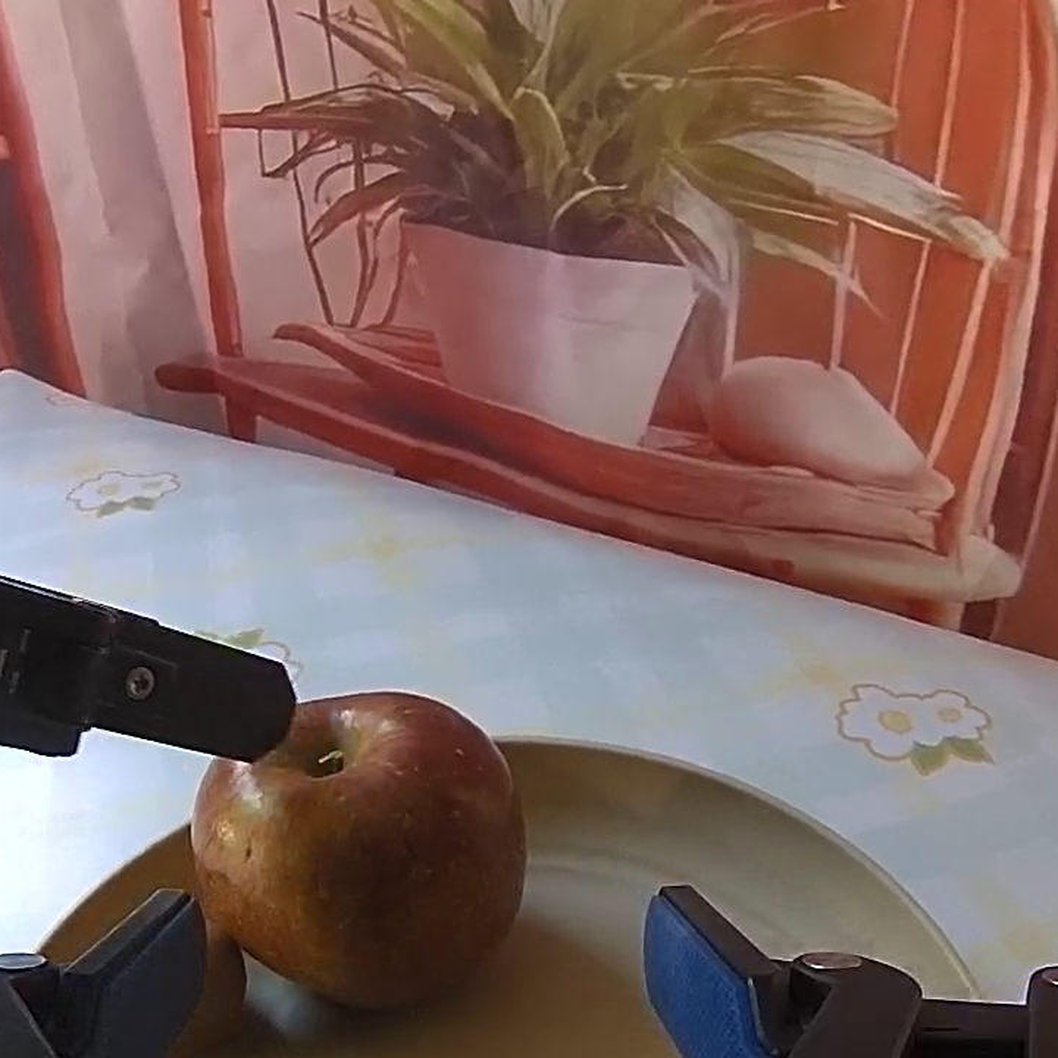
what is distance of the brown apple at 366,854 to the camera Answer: ~19 cm
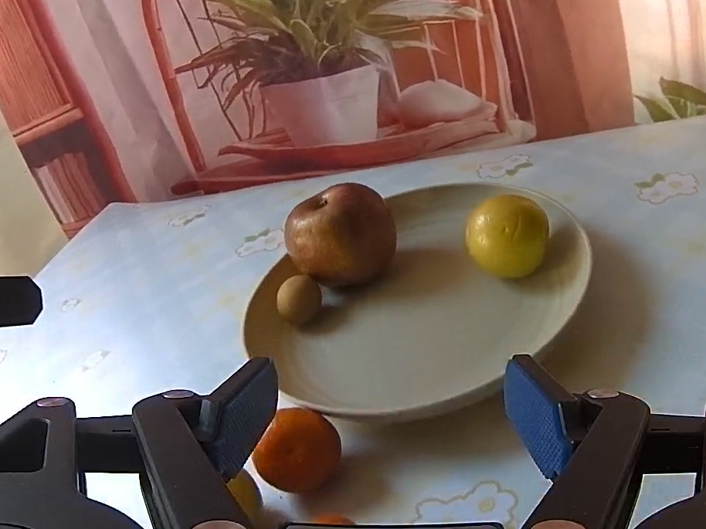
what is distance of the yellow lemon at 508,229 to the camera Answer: ~30 cm
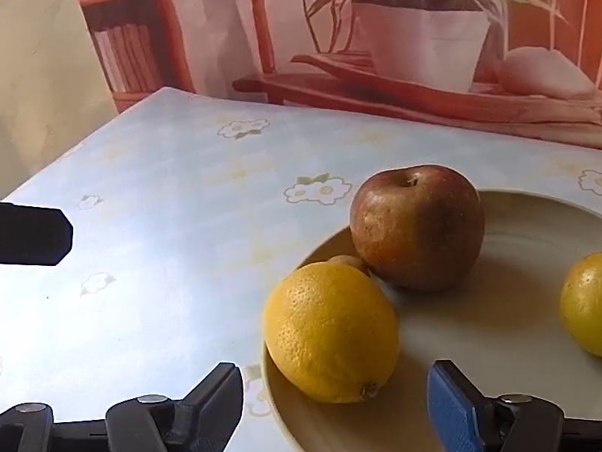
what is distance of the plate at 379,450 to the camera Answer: ~22 cm
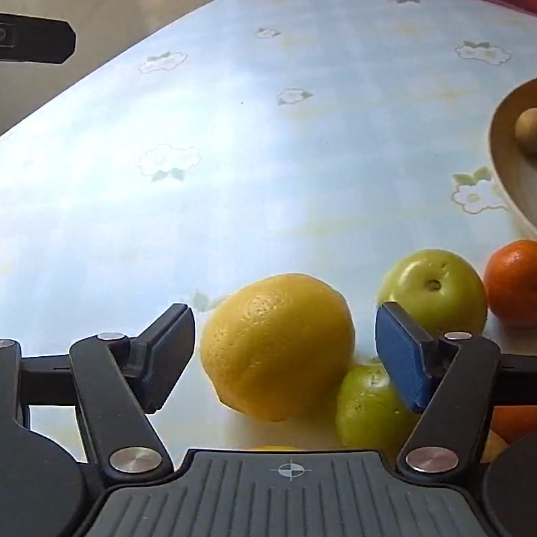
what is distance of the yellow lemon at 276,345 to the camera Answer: ~17 cm
